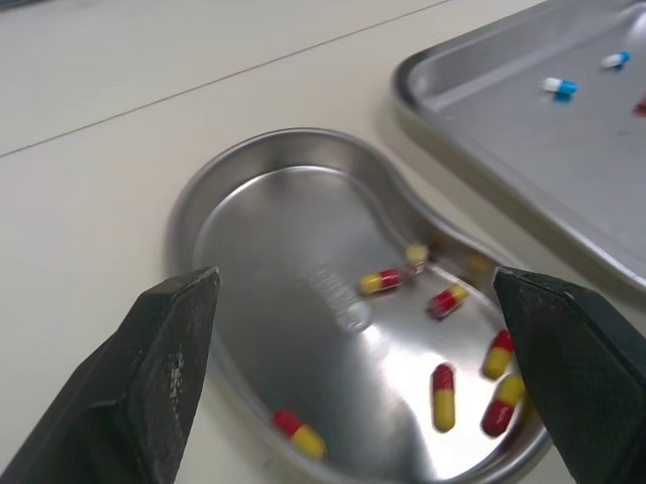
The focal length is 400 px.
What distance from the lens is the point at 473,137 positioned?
22.4 centimetres

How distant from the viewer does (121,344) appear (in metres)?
0.062

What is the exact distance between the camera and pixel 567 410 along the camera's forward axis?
0.071m

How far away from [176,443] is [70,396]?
0.069ft

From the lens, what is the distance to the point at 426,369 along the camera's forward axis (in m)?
0.144

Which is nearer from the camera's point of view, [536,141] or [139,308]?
[139,308]

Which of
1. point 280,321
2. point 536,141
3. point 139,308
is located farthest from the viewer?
point 536,141

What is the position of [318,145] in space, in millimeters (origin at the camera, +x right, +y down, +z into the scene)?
(-3, -48, 202)

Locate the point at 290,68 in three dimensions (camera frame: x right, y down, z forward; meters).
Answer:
(-0.024, -0.119, 0.274)

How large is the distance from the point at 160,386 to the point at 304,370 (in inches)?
3.40

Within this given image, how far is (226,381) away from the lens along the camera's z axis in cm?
13.6

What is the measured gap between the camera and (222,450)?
13.0cm

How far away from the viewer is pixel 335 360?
0.484ft

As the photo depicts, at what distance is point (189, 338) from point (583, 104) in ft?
0.892

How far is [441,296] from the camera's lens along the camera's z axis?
0.158 meters

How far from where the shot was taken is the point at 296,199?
19.3 centimetres

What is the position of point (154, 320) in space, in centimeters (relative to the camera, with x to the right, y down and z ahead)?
(-2.9, 1.3, 6.7)

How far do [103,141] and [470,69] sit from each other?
0.234 meters

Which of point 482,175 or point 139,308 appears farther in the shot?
point 482,175

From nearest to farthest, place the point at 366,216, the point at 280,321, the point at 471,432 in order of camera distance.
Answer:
the point at 471,432, the point at 280,321, the point at 366,216

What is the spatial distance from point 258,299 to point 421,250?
0.071m

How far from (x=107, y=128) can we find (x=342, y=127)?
0.460 ft

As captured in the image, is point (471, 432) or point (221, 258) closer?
point (471, 432)
